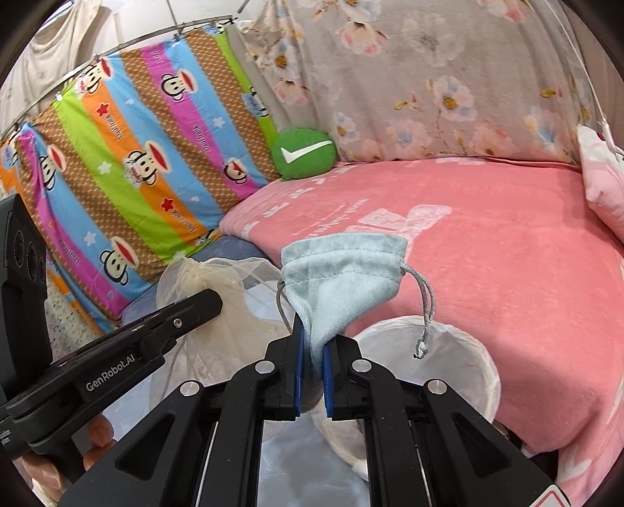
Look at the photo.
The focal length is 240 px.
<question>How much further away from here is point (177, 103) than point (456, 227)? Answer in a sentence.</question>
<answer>Point (177, 103) sits 37.3 cm further back.</answer>
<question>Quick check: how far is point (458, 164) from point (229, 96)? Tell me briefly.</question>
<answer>About 112.7 cm apart.</answer>
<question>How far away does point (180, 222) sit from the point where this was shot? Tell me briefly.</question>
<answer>102.1 cm, roughly.</answer>
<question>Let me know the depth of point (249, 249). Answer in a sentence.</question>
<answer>It's roughly 90.9 cm from the lens.</answer>
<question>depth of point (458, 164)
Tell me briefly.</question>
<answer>Roughly 69.6 cm from the viewpoint.</answer>
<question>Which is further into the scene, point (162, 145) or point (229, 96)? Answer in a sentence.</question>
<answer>That's point (229, 96).</answer>
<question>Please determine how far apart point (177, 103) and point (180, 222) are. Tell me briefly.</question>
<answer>Approximately 59.4 cm.</answer>
